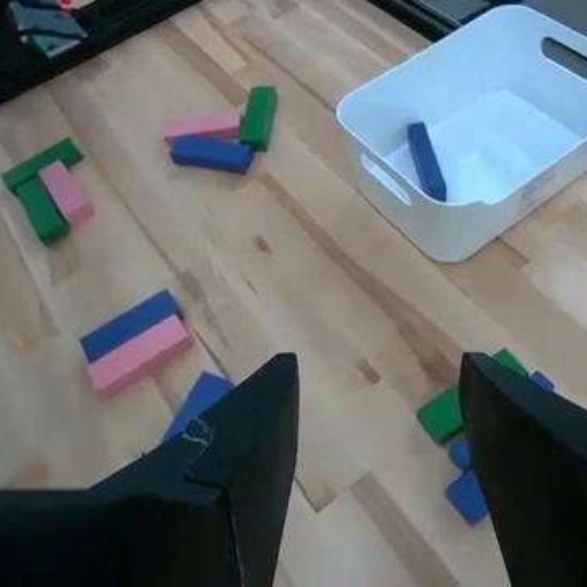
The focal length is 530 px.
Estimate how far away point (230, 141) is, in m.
0.505
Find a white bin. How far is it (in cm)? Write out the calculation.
Position in the image: (540, 139)
Edges: (437, 42), (547, 198)
Size in pixels = sqrt((547 - 437)^2 + (198 - 42)^2) = 191 px
True size ≈ 15.3 cm
Depth = focal length * true size / size in pixels = 530 * 15.3 / 191 = 42.5 cm
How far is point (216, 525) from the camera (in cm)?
5.4
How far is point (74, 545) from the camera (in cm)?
3.5
